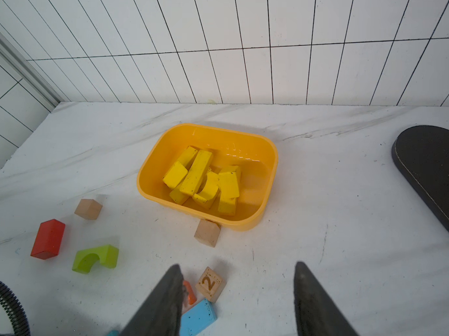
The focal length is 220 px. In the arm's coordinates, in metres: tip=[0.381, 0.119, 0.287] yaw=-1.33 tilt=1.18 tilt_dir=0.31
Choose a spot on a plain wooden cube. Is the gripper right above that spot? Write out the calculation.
Plain wooden cube: pixel (206, 234)
Going straight down, the gripper lands at: (268, 328)
Offset right in the image ≈ -0.089 m
Offset up in the image ≈ 0.111 m
Image right, in the arm's axes = (cos(yaw), sin(yaw)) = (cos(-1.33), sin(-1.33)) = (0.238, -0.971)
Image up, in the arm's axes = (-sin(yaw), cos(yaw)) = (0.971, 0.238)
Move = offset right × image right + offset up × image up = -0.089 × (0.238, -0.971) + 0.111 × (0.971, 0.238) = (0.087, 0.113) m
Goal = tip + move = (0.381, 0.119) + (0.087, 0.113) = (0.468, 0.232) m
Length of the move = √(0.087² + 0.113²) = 0.143 m
Lined up (within 0.02 m)? 0.143 ≥ 0.02, so no
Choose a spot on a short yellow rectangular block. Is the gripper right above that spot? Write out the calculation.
Short yellow rectangular block: pixel (191, 184)
Going straight down, the gripper lands at: (268, 328)
Offset right in the image ≈ -0.125 m
Offset up in the image ≈ 0.199 m
Image right, in the arm's axes = (cos(yaw), sin(yaw)) = (cos(-1.33), sin(-1.33)) = (0.238, -0.971)
Image up, in the arm's axes = (-sin(yaw), cos(yaw)) = (0.971, 0.238)
Move = offset right × image right + offset up × image up = -0.125 × (0.238, -0.971) + 0.199 × (0.971, 0.238) = (0.163, 0.169) m
Goal = tip + move = (0.381, 0.119) + (0.163, 0.169) = (0.544, 0.288) m
Length of the move = √(0.163² + 0.169²) = 0.235 m
Lined up (within 0.02 m)? 0.235 ≥ 0.02, so no
